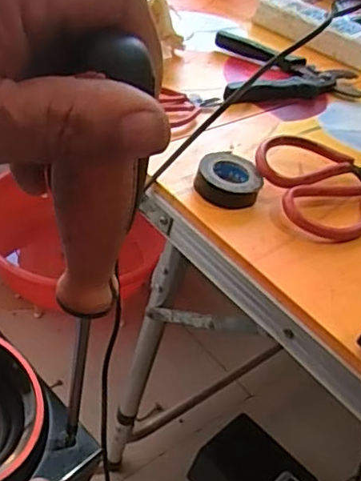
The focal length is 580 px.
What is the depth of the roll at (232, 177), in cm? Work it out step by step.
Edges: (193, 181), (263, 181)
Real size: about 5.8 cm
Apparent size = 263 - 193 = 70 px
Depth = focal length * real size / apparent size = 580 * 5.8 / 70 = 48.1 cm
